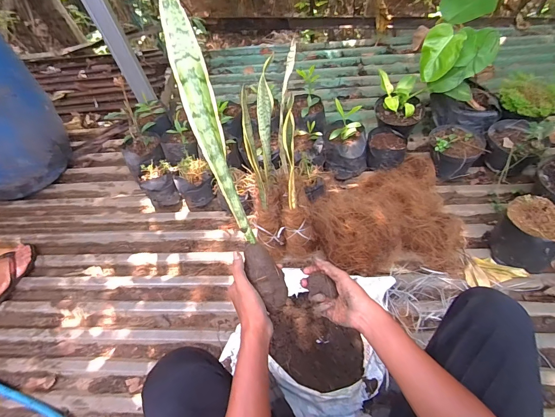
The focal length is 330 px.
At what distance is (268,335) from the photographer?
1.669 feet

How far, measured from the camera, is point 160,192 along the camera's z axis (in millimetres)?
1150

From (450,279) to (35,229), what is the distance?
137.8 centimetres

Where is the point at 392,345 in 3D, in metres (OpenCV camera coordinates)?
(0.178, 0.211, 0.500)

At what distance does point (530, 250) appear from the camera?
2.648ft

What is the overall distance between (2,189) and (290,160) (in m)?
1.05

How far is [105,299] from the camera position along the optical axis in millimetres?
1022

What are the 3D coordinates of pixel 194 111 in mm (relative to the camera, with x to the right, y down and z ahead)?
(-129, -151, 516)

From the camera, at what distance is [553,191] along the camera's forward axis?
0.88 metres

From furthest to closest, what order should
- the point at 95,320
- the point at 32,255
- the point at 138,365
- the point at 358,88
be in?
the point at 358,88 > the point at 32,255 > the point at 95,320 > the point at 138,365

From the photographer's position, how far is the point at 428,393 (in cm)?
45.0

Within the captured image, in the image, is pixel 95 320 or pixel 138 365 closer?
pixel 138 365

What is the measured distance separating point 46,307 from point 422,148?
1325 mm

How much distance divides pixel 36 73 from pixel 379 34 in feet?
6.03

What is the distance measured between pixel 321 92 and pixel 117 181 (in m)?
0.93

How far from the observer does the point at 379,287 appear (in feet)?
2.77

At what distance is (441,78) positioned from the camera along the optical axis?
100.3 centimetres

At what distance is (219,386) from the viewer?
0.50 m

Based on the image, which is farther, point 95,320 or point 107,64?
point 107,64

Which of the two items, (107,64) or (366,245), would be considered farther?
(107,64)

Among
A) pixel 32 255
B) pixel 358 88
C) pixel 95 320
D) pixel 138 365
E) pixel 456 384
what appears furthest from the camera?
pixel 358 88

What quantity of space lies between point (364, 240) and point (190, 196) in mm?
625

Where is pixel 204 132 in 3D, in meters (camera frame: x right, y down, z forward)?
(-0.114, -0.119, 0.521)
